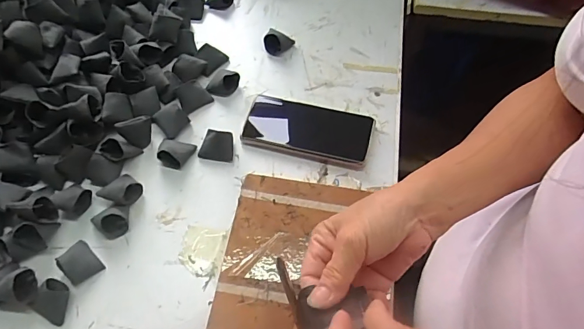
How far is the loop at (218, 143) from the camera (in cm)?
50.1
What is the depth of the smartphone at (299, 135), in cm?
51.5
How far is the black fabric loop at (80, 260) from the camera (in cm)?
43.4
